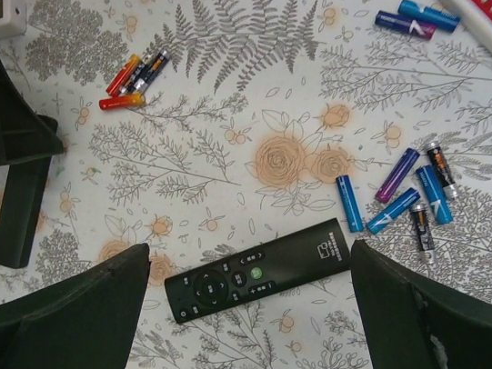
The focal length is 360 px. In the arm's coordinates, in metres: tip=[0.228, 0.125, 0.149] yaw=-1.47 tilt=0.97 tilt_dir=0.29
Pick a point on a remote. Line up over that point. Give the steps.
Remote: pixel (312, 254)
Spot straight below the gripper: (296, 242)
Gap right in the picture ~ 0.011 m
Gap up in the picture ~ -0.008 m
Picture right, in the arm's axes = (cos(yaw), sin(yaw)) = (cos(-1.47), sin(-1.47)) = (0.101, -0.995)
Picture up, in the arm's axes = (-sin(yaw), cos(yaw)) = (0.995, 0.101)
Move = gap right * picture right + gap up * picture up = 0.011 * (0.101, -0.995) + (-0.008) * (0.995, 0.101) = (-0.007, -0.012) m
New position = tip + move = (0.228, 0.125) + (-0.007, -0.012) = (0.221, 0.113) m
Length of the move = sqrt((-0.007)**2 + (-0.012)**2) = 0.014 m
Lined up before moving (within 0.02 m)? 0.014 < 0.02, so yes
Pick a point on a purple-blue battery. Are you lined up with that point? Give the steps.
Purple-blue battery: pixel (411, 155)
Spot straight below the gripper: (296, 242)
Gap right in the picture ~ 0.083 m
Gap up in the picture ~ 0.063 m
Picture right, in the arm's axes = (cos(yaw), sin(yaw)) = (cos(-1.47), sin(-1.47)) = (0.101, -0.995)
Picture up, in the arm's axes = (-sin(yaw), cos(yaw)) = (0.995, 0.101)
Move = gap right * picture right + gap up * picture up = 0.083 * (0.101, -0.995) + 0.063 * (0.995, 0.101) = (0.071, -0.076) m
New position = tip + move = (0.228, 0.125) + (0.071, -0.076) = (0.299, 0.049) m
Length of the move = sqrt(0.071**2 + (-0.076)**2) = 0.104 m
Lined up (within 0.02 m)? 0.104 >= 0.02, so no
